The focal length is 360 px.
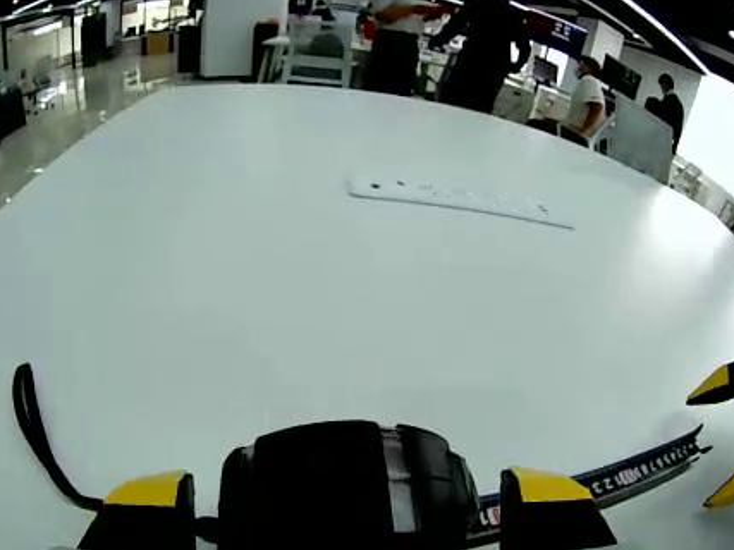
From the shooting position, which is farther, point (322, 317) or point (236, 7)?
point (236, 7)

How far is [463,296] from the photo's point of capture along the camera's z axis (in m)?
0.277

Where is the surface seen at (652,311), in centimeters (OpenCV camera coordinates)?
(32.3, 3.6, 32.0)

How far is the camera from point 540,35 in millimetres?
2838

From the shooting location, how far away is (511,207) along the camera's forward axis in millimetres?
429

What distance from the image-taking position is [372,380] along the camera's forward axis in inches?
8.06

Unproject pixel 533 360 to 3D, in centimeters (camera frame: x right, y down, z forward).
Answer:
(11.9, 5.9, 23.7)

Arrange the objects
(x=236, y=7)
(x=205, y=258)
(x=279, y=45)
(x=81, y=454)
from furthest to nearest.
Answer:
(x=236, y=7) > (x=279, y=45) > (x=205, y=258) > (x=81, y=454)

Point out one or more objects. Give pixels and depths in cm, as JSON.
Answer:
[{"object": "black tape measure case", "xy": [344, 499], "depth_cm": 7.1}]

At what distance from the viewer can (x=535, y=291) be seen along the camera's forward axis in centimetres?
30.1

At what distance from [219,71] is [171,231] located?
5220 mm

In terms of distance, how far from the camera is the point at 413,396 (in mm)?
201

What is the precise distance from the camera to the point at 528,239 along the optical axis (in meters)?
0.372

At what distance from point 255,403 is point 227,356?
0.036m

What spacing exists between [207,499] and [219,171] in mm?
337

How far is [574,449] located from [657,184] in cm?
121.7

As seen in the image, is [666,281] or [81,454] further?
[666,281]

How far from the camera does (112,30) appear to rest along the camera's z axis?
379.5 centimetres
